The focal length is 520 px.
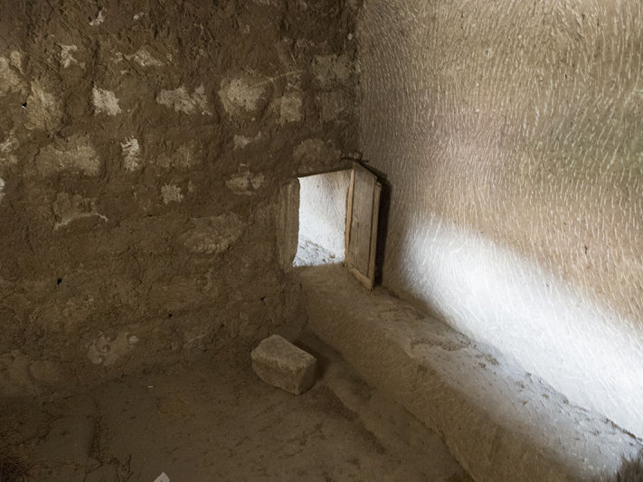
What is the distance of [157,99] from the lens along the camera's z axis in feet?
8.85

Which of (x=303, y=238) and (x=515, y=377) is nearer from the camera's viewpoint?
(x=515, y=377)

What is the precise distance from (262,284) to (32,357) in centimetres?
137

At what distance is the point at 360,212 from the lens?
3.42 m

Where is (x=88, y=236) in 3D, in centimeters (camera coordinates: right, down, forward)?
(-124, -2, 278)

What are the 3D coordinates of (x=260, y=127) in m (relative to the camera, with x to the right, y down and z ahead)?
(-0.36, -0.66, 3.04)

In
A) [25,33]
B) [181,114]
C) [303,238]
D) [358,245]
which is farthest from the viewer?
[303,238]

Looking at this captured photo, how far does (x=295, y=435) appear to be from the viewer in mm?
2812

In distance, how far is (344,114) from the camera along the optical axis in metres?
3.32

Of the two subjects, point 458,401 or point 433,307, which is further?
point 433,307

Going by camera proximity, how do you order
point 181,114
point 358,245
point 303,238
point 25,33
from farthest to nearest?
point 303,238, point 358,245, point 181,114, point 25,33

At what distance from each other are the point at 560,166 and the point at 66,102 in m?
2.30

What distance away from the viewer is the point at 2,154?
244cm

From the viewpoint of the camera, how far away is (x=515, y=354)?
8.91 feet

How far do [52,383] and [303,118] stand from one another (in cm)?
210

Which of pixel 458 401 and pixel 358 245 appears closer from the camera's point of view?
pixel 458 401

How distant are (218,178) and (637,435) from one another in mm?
2431

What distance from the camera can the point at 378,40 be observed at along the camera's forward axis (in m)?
3.06

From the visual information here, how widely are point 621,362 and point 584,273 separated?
1.31ft

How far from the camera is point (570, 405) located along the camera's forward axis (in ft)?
8.04

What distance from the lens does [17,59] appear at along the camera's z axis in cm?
234

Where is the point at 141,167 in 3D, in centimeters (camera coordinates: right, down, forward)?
(-96, -39, 278)

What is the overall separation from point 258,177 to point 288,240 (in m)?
0.49
